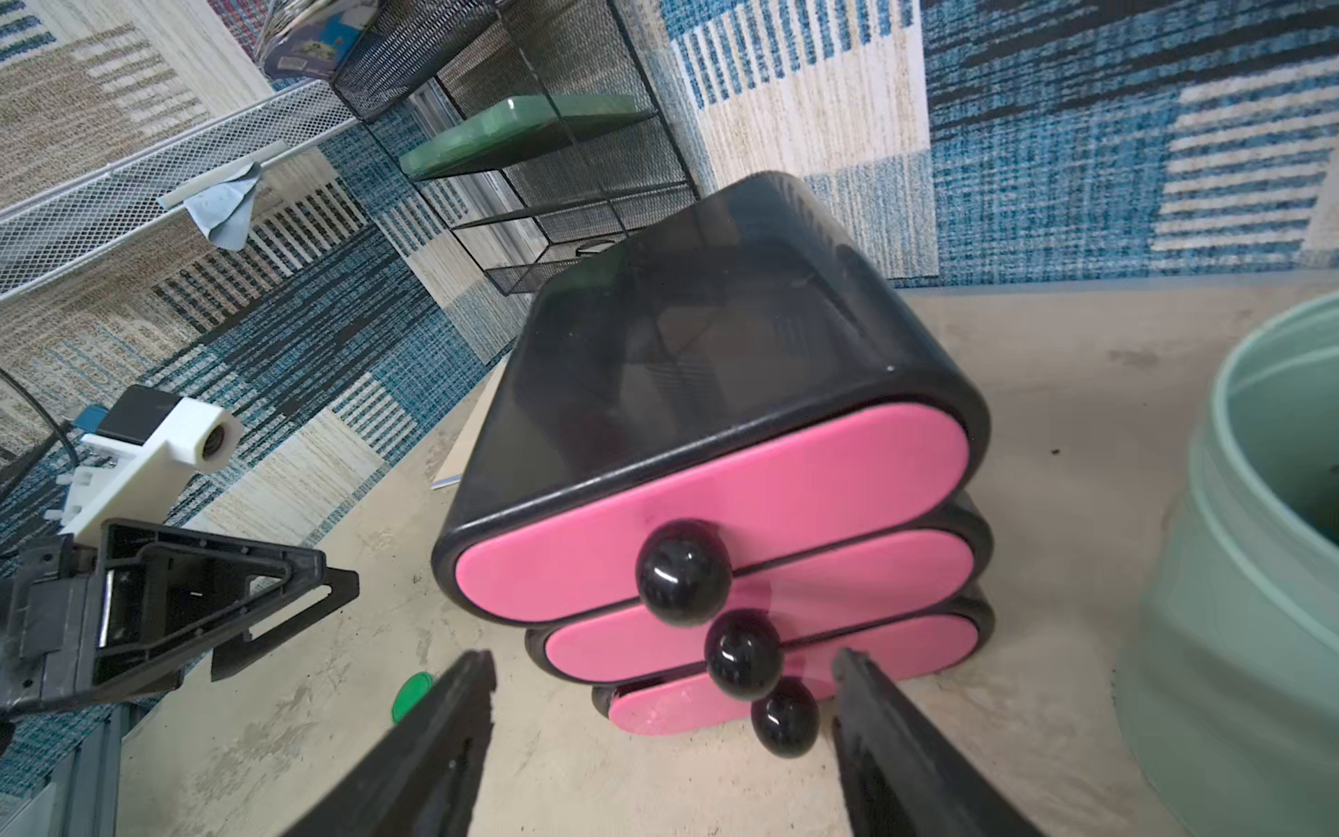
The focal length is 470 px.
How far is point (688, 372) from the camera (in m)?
0.166
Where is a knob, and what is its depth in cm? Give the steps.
Position in the image: (787, 718)
Edges: (761, 742), (815, 699)
Apparent span = √((815 - 761)² + (742 - 699)²) = 69 px
True span ≈ 2.8 cm
Depth = focal length · true span / apparent span = 470 · 2.8 / 69 = 19.1 cm
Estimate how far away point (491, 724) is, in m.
0.097
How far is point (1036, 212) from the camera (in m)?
0.378
